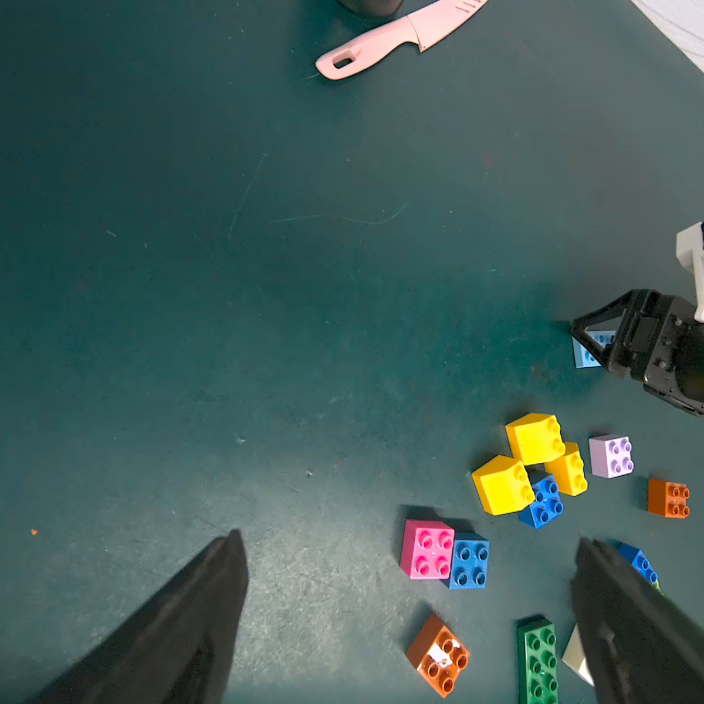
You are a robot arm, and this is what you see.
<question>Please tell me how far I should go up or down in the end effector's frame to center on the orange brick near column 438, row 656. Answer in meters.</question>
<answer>0.22 meters down.</answer>
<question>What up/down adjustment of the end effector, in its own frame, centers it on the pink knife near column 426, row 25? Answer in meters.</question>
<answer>0.16 meters up.</answer>
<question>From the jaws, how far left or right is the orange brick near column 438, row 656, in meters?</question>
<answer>0.02 meters to the right.</answer>
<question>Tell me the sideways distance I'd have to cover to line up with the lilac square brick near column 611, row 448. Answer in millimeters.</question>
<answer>182 millimeters to the right.</answer>
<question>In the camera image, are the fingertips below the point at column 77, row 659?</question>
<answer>No.</answer>
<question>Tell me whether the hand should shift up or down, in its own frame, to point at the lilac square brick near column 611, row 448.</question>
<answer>Down.</answer>
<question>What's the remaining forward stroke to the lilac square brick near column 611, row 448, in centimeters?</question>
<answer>~22 centimeters.</answer>
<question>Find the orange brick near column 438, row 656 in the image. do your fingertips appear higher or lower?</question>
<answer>Higher.</answer>
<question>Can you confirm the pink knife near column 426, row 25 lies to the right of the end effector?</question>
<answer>Yes.</answer>
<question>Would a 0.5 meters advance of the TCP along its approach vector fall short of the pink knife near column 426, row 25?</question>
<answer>No.</answer>
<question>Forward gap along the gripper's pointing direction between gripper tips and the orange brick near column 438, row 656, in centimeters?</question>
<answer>~9 centimeters.</answer>
